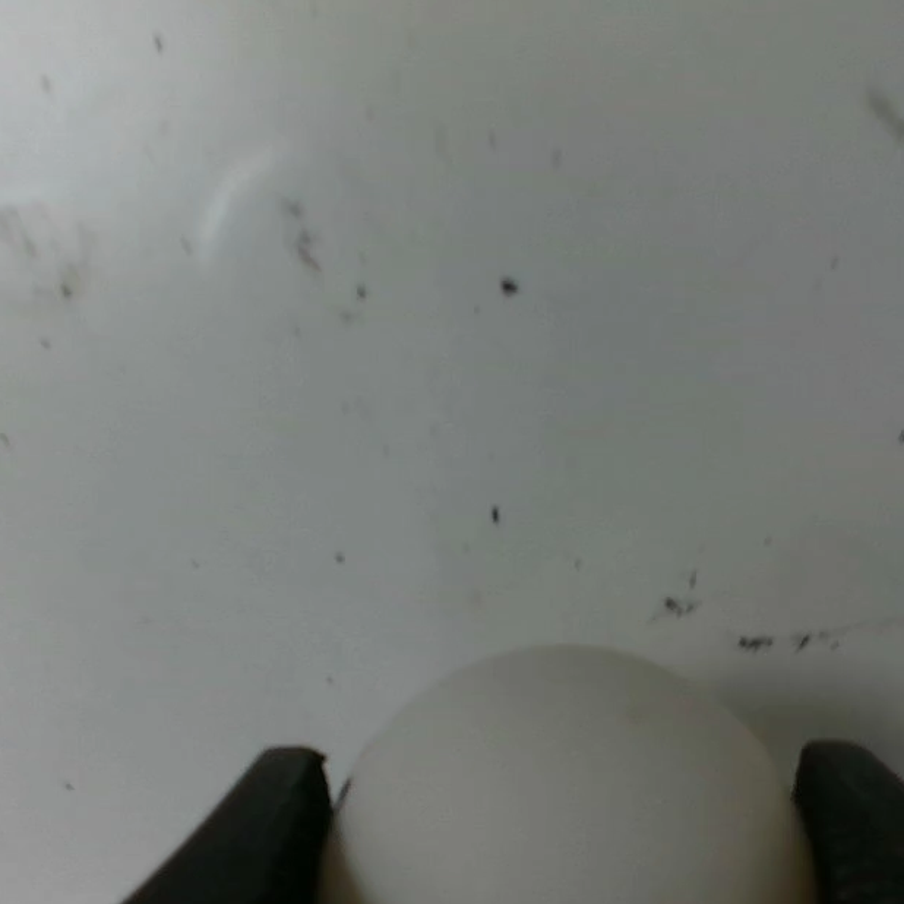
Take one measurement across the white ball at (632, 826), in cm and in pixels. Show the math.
Real span ≈ 3.5 cm
Opposite edges: (332, 826), (797, 826)
Span in the image = 797 − 332 = 465 px
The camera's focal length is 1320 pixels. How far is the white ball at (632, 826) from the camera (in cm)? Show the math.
Depth = focal length × real span / span in the image = 1320 × 3.5 / 465 = 9.9 cm
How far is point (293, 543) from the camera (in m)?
0.14
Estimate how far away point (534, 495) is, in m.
0.14
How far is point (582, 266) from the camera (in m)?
0.13
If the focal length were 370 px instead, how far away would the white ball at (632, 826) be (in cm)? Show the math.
Depth = focal length × real span / span in the image = 370 × 3.5 / 465 = 2.8 cm
